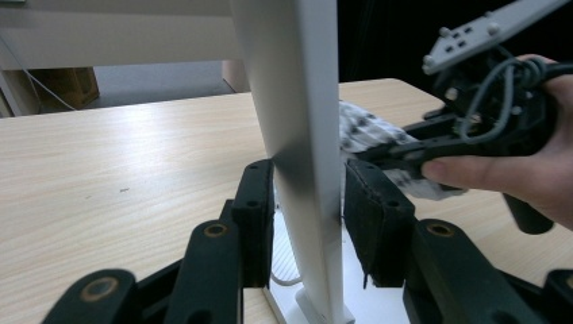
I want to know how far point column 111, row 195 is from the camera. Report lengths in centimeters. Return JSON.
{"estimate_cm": 30.1}
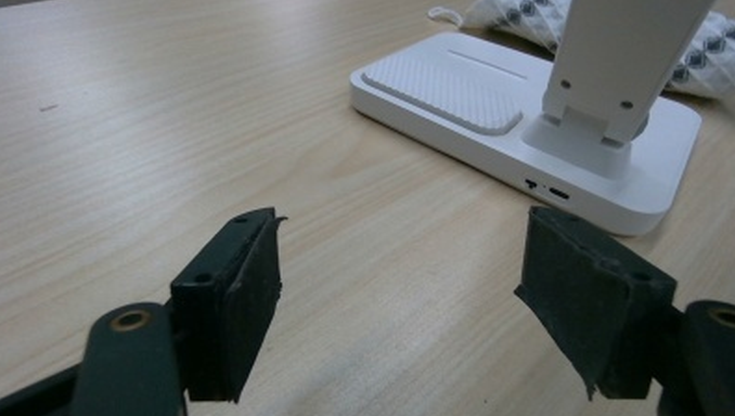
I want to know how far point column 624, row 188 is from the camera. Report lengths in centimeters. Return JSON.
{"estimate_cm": 17.0}
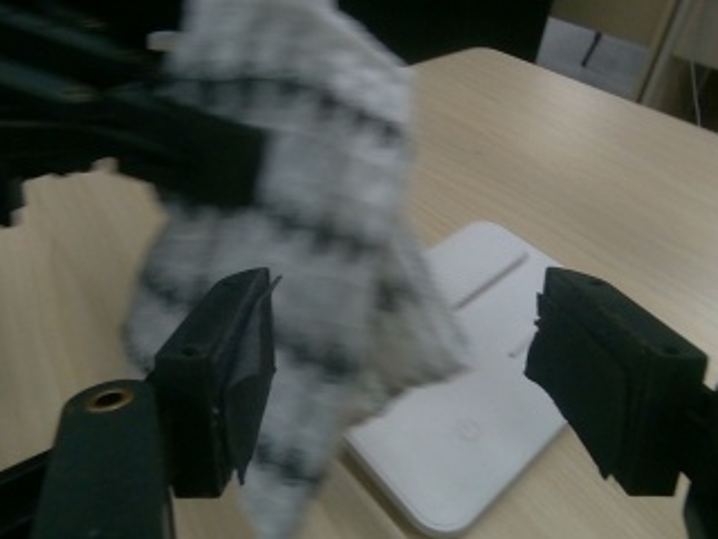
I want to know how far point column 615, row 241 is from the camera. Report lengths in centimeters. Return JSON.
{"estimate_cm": 33.5}
